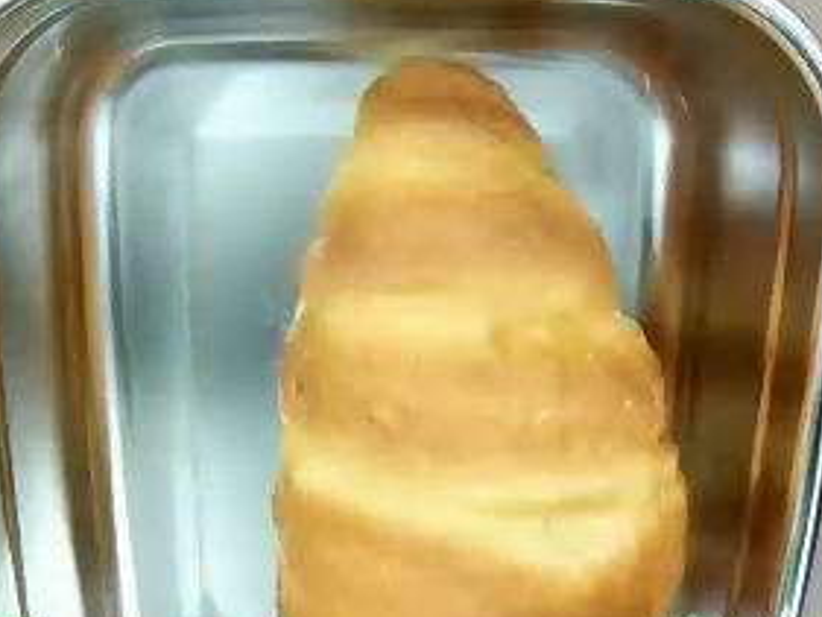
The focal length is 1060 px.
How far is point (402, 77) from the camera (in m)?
0.155
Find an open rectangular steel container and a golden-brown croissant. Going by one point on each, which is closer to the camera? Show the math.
Open rectangular steel container: pixel (19, 507), depth ≈ 16.1 cm
Golden-brown croissant: pixel (472, 495), depth ≈ 13.3 cm
Compare the depths: 13.3 < 16.1
Closer to the camera: golden-brown croissant
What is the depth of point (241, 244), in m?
0.189
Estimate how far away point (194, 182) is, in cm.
18.5
